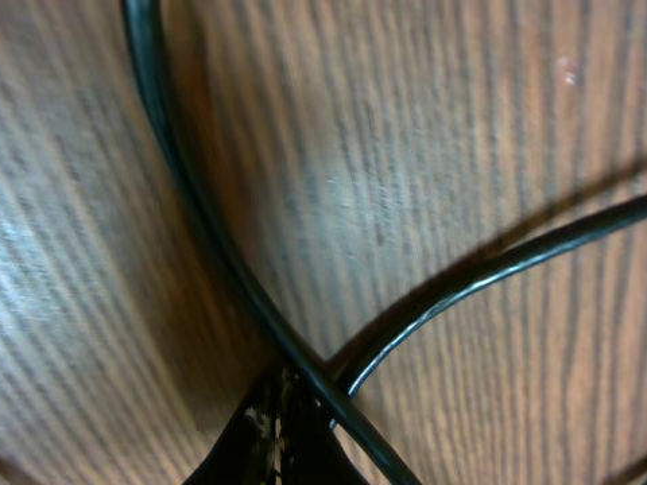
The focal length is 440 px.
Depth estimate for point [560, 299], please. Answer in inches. 4.3
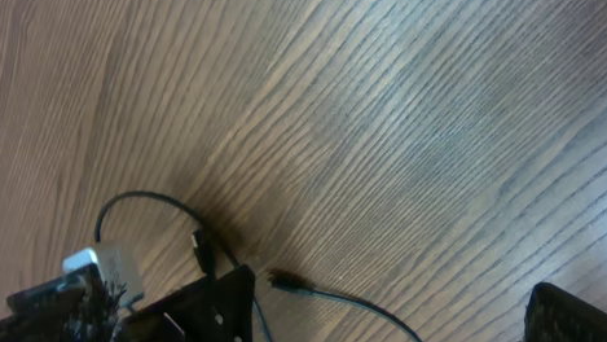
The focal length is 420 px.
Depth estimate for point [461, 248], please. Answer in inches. 11.2
